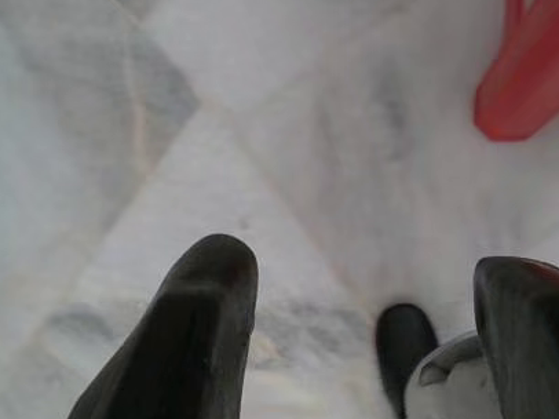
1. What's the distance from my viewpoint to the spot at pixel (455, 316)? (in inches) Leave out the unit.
24.0
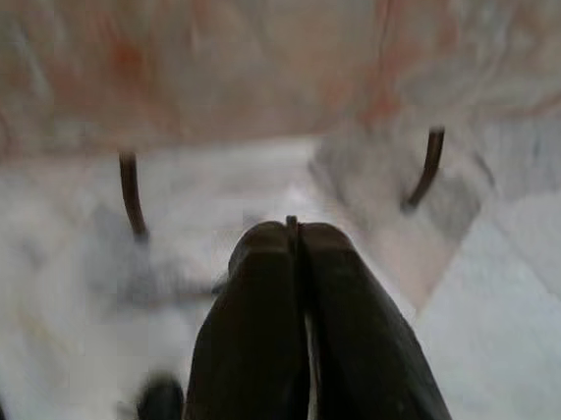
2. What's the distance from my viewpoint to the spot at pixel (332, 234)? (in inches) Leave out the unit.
3.3
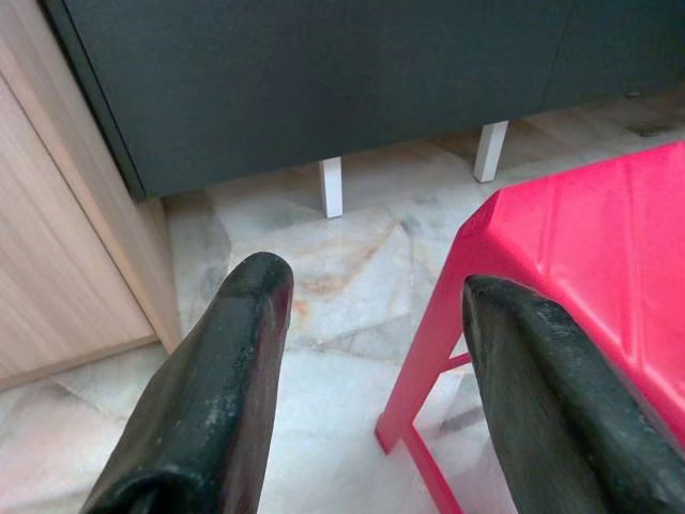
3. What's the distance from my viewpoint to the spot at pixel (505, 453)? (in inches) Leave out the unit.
3.0
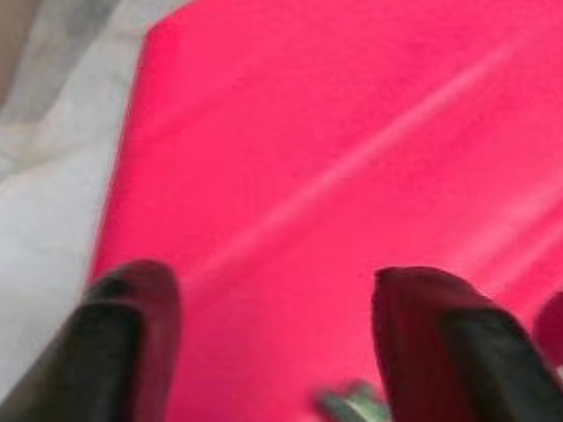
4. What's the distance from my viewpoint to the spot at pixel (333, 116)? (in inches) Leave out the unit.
7.7
